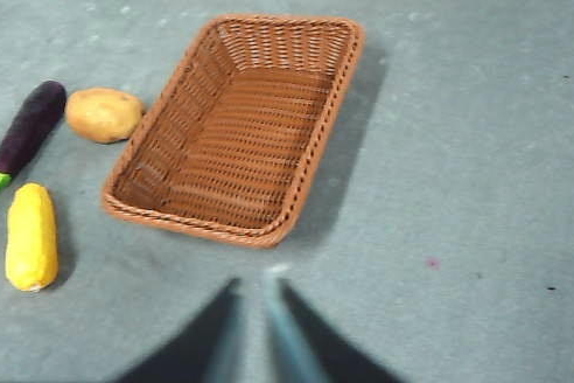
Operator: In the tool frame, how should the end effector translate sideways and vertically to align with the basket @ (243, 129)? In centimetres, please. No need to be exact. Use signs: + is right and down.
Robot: (-2, 8)
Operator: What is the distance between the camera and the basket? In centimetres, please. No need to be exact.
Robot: 57
